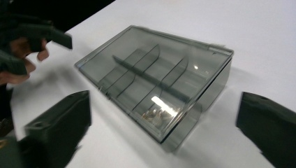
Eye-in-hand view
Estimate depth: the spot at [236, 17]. Looks like 28.4 cm.
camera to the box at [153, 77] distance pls About 23.0 cm from the camera.
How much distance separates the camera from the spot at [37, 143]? The camera is 5.4 cm from the spot at [37, 143].
